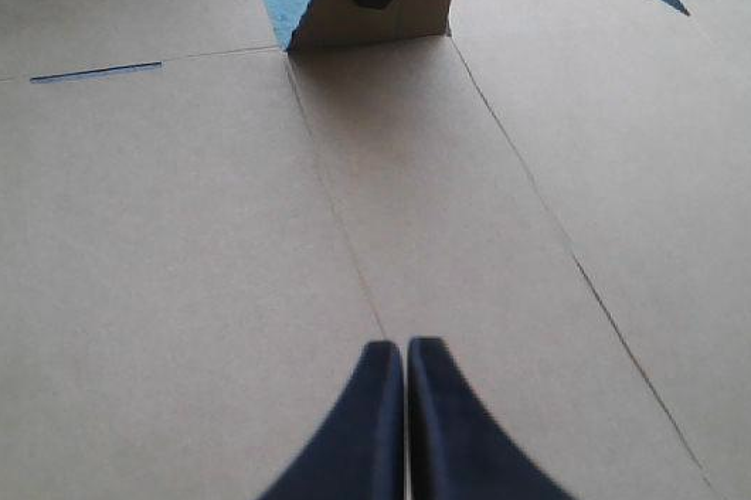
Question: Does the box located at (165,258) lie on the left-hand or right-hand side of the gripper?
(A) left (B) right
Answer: (A)

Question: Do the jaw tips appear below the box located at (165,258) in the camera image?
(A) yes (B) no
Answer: (A)

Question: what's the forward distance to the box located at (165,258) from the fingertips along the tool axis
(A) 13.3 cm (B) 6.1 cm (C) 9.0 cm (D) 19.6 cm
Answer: (D)

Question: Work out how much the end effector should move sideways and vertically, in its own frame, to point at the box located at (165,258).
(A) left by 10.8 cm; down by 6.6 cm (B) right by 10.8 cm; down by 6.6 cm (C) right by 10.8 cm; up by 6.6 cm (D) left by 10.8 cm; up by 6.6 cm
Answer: (A)

